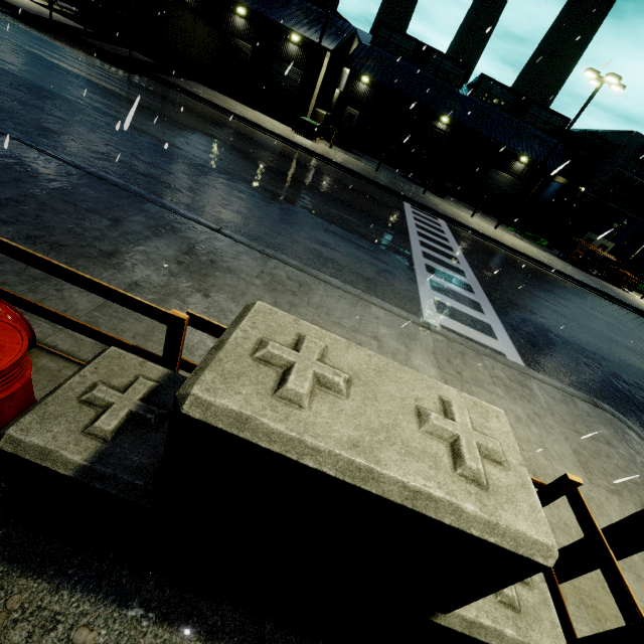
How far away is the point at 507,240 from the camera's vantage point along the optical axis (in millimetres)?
22109

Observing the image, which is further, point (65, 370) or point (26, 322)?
point (65, 370)

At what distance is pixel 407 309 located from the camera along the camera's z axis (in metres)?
7.99

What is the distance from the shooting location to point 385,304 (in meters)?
7.07

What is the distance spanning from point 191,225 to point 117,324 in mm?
3266

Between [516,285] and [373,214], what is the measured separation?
711 cm

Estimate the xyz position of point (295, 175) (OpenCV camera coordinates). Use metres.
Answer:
(-1.18, -6.48, 14.26)

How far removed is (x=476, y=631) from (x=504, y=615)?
0.26 meters

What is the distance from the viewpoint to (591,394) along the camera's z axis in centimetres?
829

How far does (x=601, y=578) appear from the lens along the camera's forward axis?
374 cm

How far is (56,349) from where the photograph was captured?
333cm

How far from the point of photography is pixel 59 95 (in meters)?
10.4

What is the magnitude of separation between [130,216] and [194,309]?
8.87ft

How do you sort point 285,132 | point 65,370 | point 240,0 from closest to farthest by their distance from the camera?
point 65,370
point 285,132
point 240,0

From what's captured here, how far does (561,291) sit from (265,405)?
67.6 ft

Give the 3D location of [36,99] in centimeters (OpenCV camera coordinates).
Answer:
(-826, -646, 933)

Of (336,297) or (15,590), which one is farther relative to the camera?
(336,297)

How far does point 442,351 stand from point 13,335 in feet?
20.4

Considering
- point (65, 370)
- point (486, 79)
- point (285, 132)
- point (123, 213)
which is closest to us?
point (65, 370)

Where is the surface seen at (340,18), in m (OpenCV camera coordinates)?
(1.55, -25.19, 26.73)

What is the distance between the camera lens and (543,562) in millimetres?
1511

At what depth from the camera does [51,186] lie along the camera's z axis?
5625mm
